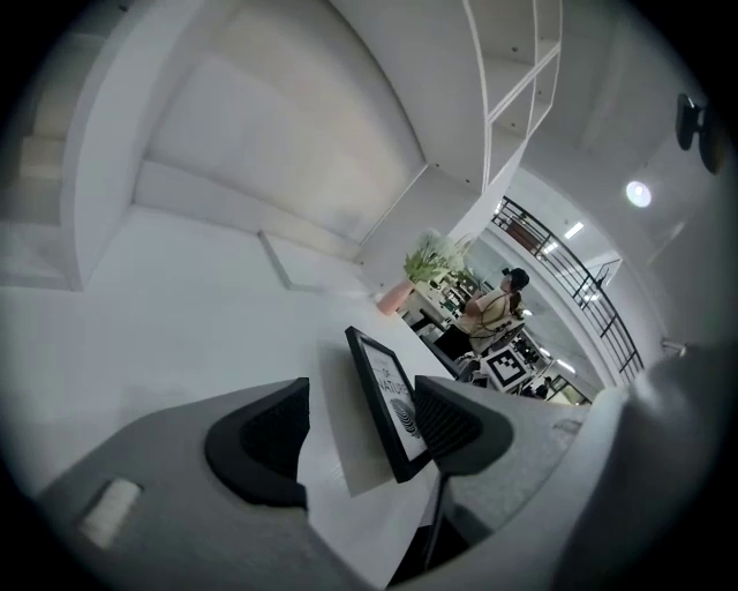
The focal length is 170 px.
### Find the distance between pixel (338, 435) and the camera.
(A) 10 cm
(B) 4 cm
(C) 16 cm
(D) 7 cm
(C) 16 cm

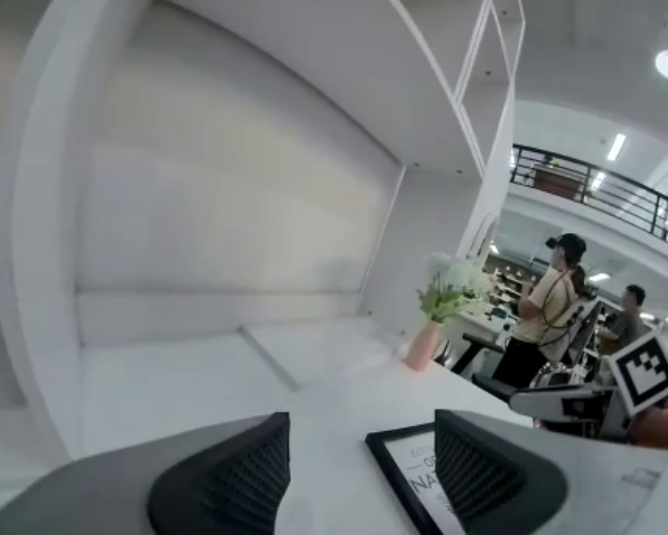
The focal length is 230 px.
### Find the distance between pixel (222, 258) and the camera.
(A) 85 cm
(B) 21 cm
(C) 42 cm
(C) 42 cm

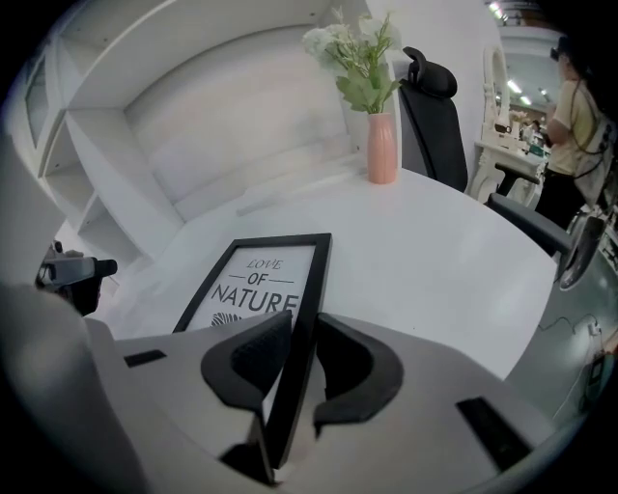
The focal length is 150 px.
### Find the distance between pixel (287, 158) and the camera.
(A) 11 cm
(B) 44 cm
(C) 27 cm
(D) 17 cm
(B) 44 cm

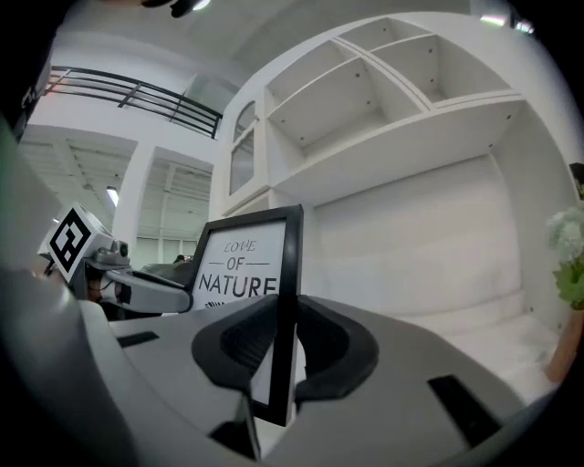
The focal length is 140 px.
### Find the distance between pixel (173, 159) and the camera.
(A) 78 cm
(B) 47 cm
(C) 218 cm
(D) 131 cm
(D) 131 cm

